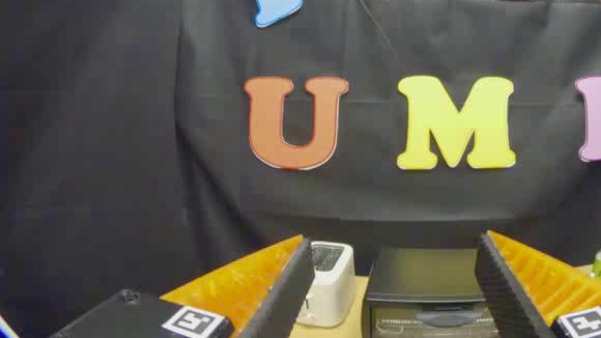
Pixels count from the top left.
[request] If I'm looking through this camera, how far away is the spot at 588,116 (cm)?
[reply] Roughly 72.4 cm from the viewpoint.
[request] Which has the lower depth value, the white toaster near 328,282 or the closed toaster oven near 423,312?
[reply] It looks like the closed toaster oven is nearer.
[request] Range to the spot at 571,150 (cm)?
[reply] 75.5 cm or so.
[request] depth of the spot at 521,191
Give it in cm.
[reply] That's 81.8 cm.
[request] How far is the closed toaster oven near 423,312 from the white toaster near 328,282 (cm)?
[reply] I'd say 21.3 cm.
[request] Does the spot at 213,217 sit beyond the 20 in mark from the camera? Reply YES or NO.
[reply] YES
